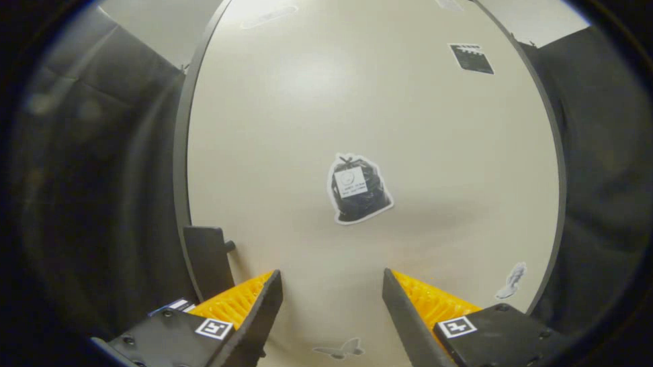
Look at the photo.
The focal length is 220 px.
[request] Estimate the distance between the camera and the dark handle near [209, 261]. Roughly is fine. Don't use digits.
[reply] Twelve centimetres
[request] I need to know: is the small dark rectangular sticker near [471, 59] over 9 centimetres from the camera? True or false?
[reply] True
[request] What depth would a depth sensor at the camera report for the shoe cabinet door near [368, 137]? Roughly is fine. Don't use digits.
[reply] Fifteen centimetres
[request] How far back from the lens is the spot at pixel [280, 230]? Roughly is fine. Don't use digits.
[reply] Fifteen centimetres
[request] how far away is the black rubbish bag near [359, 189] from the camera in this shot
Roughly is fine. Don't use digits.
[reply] Fifteen centimetres
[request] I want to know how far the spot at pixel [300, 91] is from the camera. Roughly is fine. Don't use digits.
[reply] Fifteen centimetres
